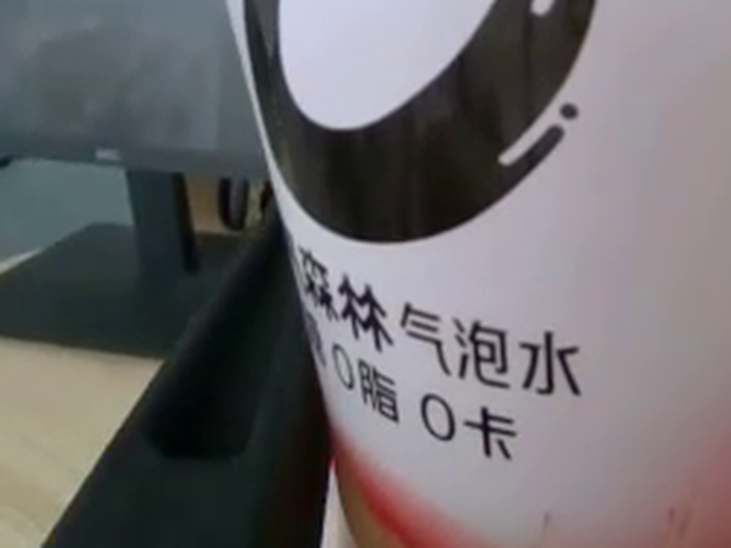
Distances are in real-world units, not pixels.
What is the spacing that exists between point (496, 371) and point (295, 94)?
0.024m

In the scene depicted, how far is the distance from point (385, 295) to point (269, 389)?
0.078 ft

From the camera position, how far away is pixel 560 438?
6.9cm

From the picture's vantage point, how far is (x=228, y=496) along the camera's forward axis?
0.259 feet

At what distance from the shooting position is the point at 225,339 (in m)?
0.096

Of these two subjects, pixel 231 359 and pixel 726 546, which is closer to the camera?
pixel 726 546

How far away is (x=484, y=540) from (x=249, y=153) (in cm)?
56.7

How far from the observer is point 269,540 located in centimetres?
7.8

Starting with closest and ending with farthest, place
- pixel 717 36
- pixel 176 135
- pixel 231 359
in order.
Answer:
pixel 717 36 → pixel 231 359 → pixel 176 135

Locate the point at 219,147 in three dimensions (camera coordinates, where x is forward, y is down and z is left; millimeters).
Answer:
(640, -84, 91)

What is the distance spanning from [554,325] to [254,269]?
0.047 metres

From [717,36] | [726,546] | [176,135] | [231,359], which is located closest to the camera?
[717,36]

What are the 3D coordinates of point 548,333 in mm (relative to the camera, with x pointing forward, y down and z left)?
(65, 4, -13)

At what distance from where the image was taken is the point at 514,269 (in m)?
0.063

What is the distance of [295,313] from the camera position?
3.87 inches

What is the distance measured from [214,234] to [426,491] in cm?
73.8

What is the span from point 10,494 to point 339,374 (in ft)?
1.661

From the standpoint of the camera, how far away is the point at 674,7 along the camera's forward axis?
0.051 m

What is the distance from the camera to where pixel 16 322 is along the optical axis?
0.716 m

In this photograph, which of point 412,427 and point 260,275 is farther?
point 260,275

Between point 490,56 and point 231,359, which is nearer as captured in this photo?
point 490,56

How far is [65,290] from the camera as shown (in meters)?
0.748

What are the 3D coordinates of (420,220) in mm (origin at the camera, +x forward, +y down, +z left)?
(65, -4, -4)
